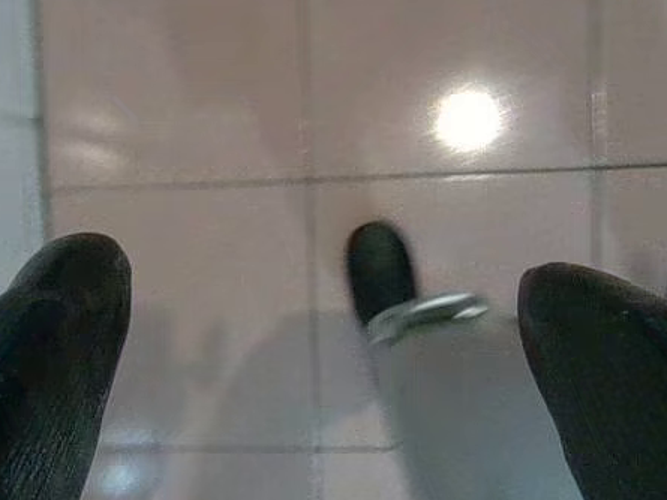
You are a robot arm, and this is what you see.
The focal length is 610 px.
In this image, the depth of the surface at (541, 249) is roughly 62.4 centimeters.
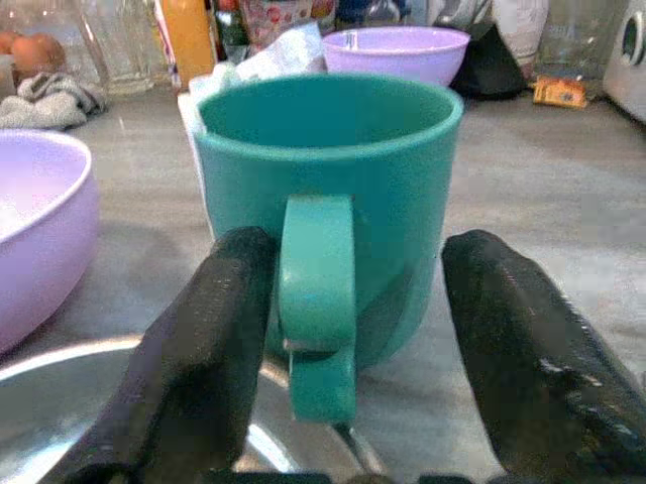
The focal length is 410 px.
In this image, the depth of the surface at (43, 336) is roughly 17.1 centimeters.
